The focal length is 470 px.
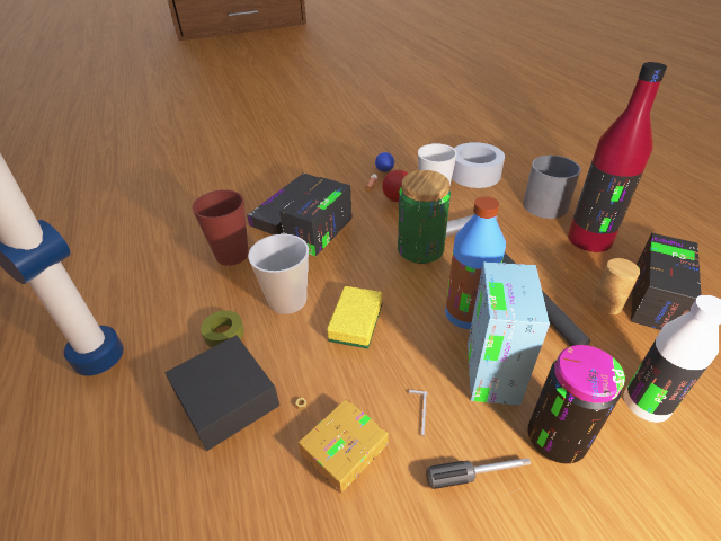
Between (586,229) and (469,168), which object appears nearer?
(586,229)

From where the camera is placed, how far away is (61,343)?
69.7cm

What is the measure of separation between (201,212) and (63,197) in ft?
1.40

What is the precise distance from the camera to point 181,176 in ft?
3.46

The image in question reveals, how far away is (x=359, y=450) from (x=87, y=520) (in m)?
0.30

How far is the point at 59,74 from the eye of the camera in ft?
5.20

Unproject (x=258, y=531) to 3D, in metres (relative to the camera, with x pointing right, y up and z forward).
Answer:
(-0.108, -0.275, 0.495)

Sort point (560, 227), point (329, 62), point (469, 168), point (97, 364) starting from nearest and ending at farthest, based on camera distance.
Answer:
point (97, 364), point (560, 227), point (469, 168), point (329, 62)

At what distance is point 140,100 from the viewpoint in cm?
139.2

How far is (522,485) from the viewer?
1.716ft

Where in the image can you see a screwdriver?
[464,471]

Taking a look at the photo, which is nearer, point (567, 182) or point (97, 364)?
point (97, 364)

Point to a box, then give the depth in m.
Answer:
(318, 213), 0.796 m

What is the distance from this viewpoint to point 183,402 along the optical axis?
56.4cm

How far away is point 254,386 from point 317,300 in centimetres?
20.4

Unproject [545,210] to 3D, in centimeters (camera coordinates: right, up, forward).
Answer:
(35.0, 11.4, 88.6)

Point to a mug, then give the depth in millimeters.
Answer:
[550,189], 857 millimeters

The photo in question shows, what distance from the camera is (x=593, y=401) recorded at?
1.496ft

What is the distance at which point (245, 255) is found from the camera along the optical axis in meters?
0.82

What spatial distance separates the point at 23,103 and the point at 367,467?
1520mm
